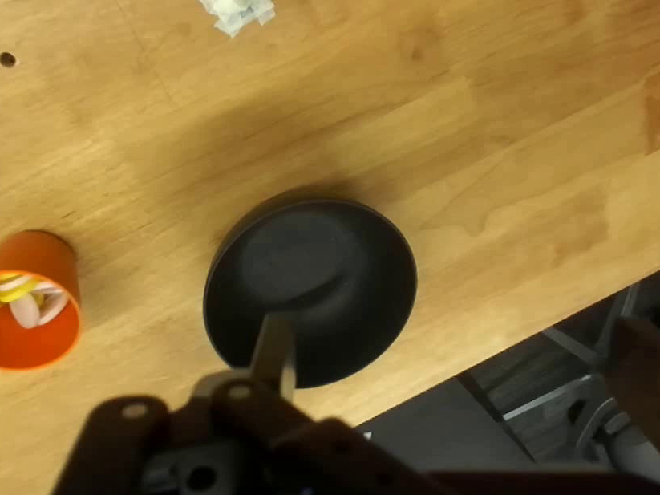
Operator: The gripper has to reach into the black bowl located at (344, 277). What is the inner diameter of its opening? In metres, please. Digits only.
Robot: 0.160
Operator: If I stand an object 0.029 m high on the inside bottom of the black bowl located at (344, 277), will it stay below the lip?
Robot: yes
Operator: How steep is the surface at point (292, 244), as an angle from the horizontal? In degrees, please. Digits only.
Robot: 0
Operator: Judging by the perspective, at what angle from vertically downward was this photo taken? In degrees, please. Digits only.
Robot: 31
